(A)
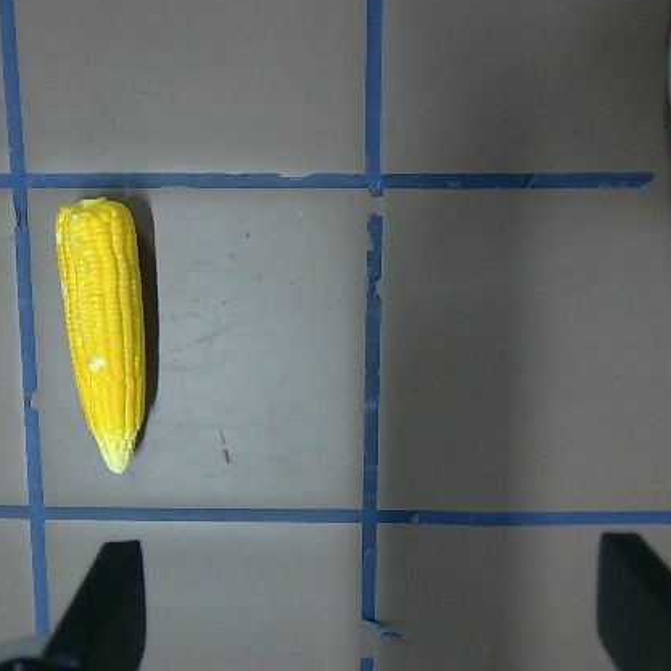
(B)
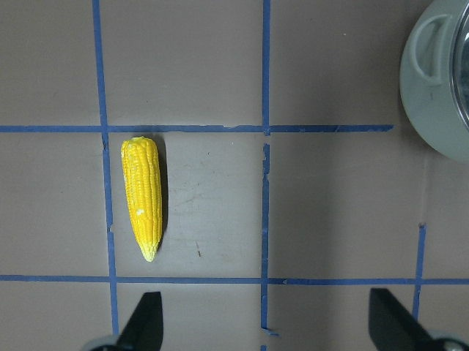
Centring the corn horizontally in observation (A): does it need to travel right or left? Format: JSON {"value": "right"}
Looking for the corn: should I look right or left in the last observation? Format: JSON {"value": "left"}
